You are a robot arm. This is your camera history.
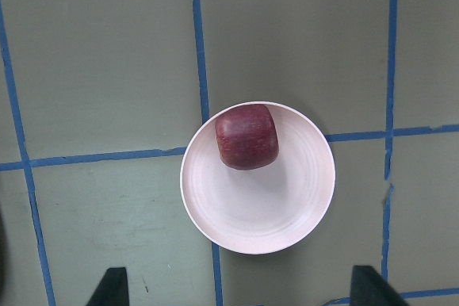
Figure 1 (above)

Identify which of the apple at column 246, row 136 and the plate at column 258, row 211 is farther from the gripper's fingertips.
The plate
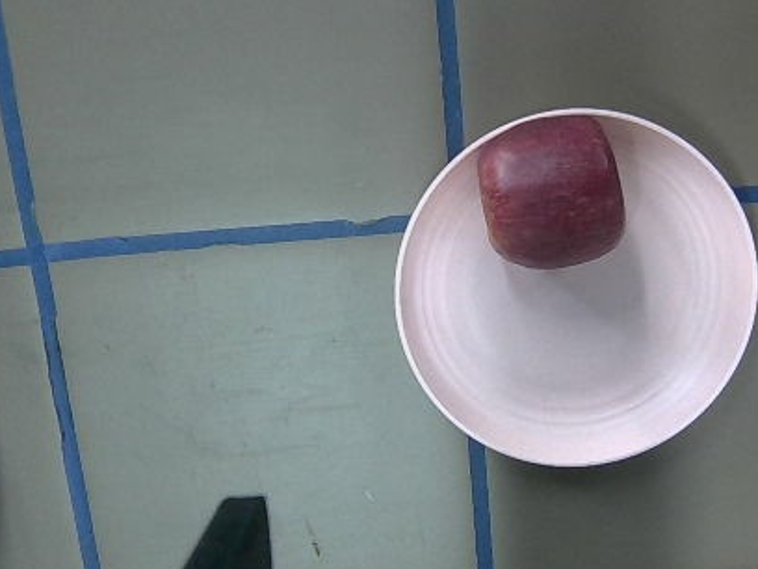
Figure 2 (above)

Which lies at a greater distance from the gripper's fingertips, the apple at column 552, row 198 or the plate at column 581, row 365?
The plate
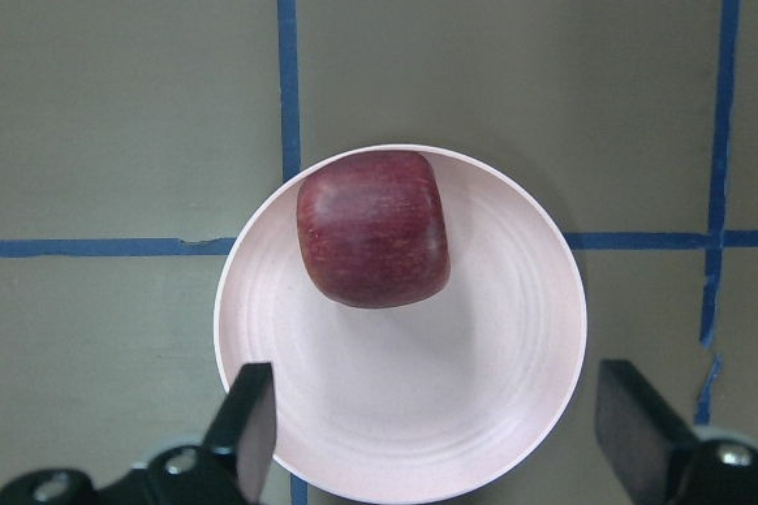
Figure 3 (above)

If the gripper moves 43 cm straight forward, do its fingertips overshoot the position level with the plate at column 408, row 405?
Yes
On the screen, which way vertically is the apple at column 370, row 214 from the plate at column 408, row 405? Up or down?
Up
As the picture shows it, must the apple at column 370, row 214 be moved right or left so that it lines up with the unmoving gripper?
Right
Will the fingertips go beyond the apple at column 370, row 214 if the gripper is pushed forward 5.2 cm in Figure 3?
No
